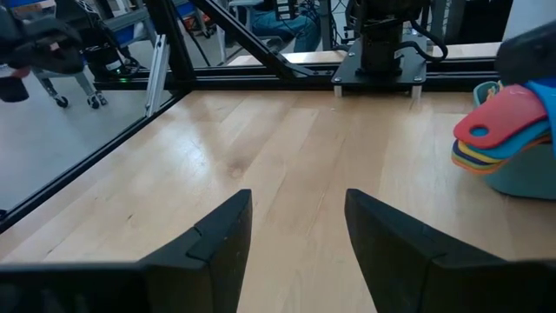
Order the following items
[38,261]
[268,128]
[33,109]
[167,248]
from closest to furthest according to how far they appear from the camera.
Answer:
[167,248]
[38,261]
[268,128]
[33,109]

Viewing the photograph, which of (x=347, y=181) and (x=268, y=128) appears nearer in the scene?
(x=347, y=181)

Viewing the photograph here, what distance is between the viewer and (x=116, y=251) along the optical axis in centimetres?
25.5

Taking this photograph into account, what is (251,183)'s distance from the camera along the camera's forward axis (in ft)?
0.981

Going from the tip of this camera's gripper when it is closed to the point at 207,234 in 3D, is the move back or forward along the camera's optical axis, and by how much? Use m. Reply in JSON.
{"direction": "back", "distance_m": 0.041}

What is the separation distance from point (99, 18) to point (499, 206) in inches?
29.77

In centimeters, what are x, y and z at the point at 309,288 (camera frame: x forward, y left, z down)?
(19.7, -2.3, 9.4)

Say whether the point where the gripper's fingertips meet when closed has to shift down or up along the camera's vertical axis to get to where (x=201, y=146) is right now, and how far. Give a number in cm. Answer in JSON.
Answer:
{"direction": "up", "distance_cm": 3.0}

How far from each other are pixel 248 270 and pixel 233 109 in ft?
0.954

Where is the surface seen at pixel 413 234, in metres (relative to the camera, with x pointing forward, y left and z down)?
(0.069, -0.034, 0.019)

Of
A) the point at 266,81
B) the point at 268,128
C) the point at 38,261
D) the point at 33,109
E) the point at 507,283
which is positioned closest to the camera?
the point at 507,283

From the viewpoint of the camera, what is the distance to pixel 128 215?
293 millimetres

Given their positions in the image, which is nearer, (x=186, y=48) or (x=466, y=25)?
(x=186, y=48)

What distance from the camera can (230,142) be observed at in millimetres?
373

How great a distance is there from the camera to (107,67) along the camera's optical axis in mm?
632

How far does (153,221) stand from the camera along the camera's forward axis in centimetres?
27.9

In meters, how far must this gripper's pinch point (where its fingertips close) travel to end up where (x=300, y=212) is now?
0.150

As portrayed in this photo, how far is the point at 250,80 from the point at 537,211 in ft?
1.347

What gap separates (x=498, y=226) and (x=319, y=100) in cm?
27.5

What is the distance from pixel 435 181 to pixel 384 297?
0.211 meters

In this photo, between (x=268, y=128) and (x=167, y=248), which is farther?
(x=268, y=128)

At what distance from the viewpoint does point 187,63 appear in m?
0.531

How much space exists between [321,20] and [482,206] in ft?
5.101

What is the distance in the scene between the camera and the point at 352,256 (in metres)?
0.210

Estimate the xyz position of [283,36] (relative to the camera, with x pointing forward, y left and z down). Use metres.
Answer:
(1.819, -0.044, -0.771)

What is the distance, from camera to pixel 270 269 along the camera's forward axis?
214mm

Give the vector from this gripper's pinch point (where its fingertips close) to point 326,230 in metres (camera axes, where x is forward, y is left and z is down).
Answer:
(0.125, -0.030, 0.045)
